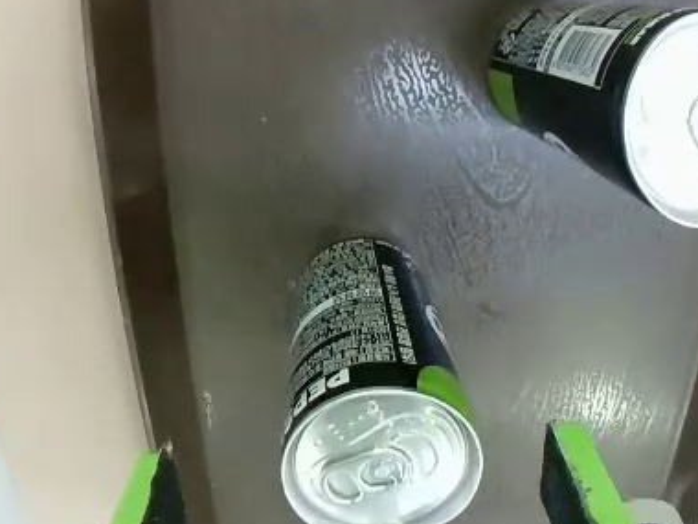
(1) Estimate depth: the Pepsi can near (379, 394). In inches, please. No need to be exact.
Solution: 6 inches.
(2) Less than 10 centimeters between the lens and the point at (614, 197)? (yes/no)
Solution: No.
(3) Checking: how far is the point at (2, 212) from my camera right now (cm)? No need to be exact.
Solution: 25 centimeters.
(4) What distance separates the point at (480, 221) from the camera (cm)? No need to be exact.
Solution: 27 centimeters.
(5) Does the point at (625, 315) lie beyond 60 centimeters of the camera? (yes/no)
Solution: No.
